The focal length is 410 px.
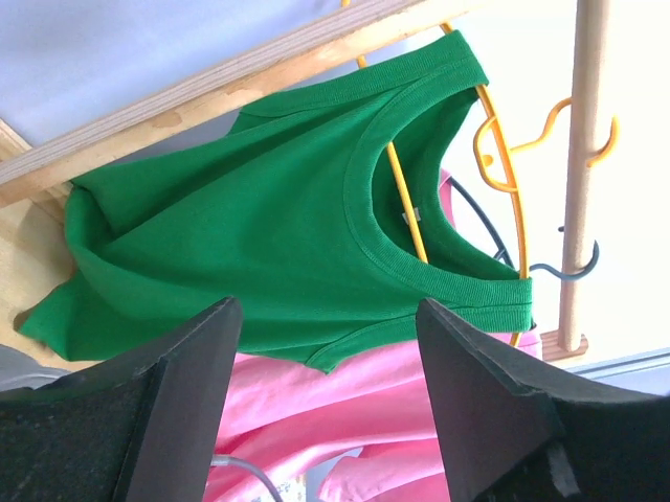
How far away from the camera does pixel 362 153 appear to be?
1.061ft

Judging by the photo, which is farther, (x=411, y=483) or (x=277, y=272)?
(x=411, y=483)

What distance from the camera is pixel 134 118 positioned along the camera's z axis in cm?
27.1

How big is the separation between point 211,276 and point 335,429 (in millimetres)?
238

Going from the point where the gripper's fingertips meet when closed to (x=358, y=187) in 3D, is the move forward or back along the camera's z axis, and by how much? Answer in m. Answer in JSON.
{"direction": "forward", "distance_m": 0.171}

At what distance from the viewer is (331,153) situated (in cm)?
33.4

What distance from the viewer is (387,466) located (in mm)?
458

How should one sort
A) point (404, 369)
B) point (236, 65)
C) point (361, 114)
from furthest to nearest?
point (404, 369)
point (361, 114)
point (236, 65)

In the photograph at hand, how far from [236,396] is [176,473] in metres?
0.417

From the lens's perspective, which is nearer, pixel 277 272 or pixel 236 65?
pixel 236 65

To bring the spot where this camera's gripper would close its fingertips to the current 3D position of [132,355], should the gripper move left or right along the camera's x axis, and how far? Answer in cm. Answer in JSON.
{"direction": "left", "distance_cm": 4.3}

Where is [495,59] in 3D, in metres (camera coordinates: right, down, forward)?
(0.157, -0.197, 0.401)

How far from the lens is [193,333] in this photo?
0.349 ft

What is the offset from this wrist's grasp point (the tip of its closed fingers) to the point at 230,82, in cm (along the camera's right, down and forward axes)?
(-6.3, -12.8, 10.4)

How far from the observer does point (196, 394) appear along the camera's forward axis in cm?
10.4

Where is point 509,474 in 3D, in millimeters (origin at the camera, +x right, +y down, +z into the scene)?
(31, 39, 73)

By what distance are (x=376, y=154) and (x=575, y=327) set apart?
1.285ft

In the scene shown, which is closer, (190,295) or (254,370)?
(190,295)

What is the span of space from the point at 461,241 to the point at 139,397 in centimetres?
30.2

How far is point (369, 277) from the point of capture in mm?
337

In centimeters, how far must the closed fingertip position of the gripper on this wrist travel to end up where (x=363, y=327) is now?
20.2

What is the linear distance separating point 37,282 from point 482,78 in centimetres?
48.4

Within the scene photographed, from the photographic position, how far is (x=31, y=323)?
0.404 metres

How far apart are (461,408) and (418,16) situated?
222 millimetres

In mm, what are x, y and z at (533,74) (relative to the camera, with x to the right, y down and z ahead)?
(201, -187, 413)

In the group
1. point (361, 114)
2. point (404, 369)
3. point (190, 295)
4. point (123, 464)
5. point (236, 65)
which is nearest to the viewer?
point (123, 464)

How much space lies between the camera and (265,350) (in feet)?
1.235
